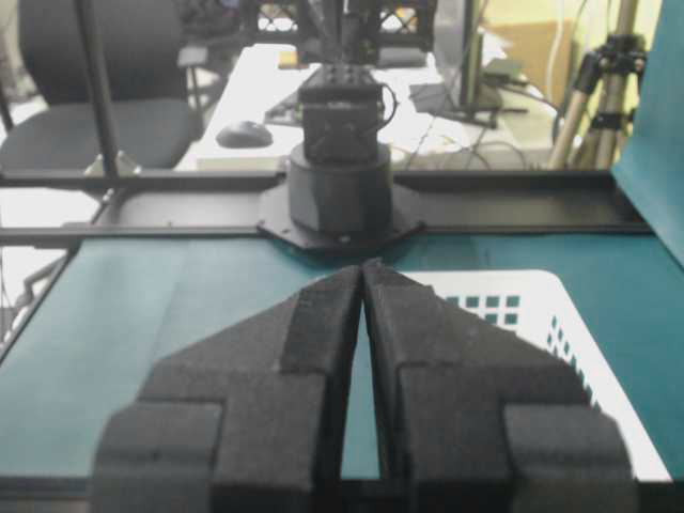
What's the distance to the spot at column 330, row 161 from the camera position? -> about 30.5 inches
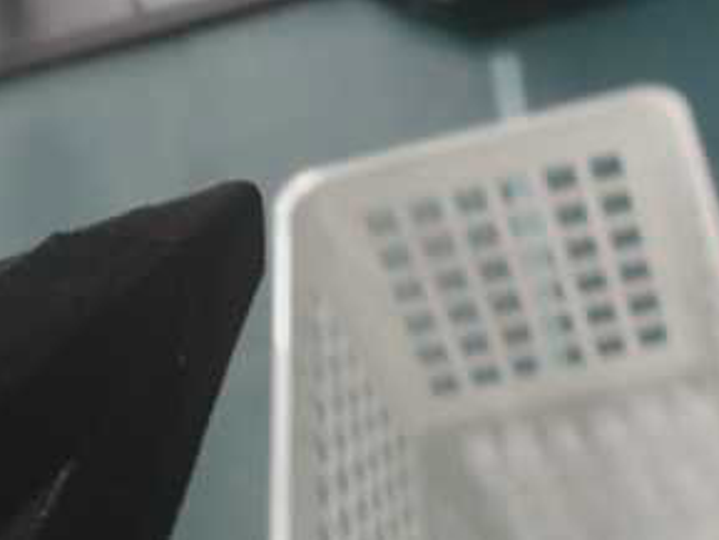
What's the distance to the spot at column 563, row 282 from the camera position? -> about 21.3 inches
